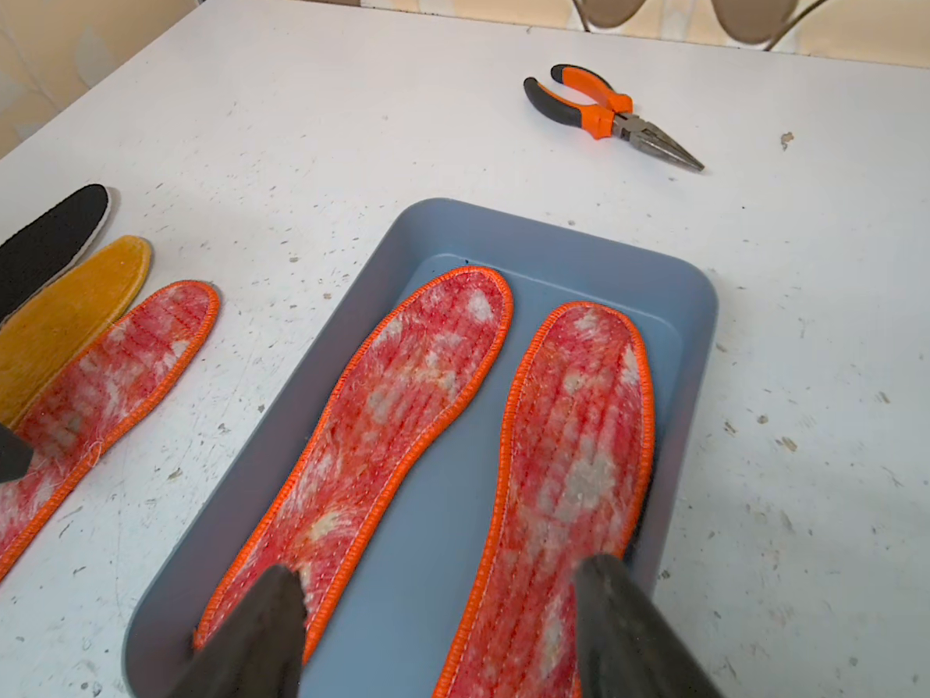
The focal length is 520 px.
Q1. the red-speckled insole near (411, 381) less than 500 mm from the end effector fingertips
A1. yep

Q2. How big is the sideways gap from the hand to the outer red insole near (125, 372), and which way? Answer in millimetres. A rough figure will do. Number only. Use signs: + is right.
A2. -198

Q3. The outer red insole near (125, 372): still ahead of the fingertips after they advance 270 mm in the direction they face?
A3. nope

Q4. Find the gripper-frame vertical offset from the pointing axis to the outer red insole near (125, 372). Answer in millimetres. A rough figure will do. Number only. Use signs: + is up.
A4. -103

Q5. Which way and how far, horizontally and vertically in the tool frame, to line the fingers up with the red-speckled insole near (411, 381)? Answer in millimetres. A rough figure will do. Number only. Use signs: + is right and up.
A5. (-12, -83)

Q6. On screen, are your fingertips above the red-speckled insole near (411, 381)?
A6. nope

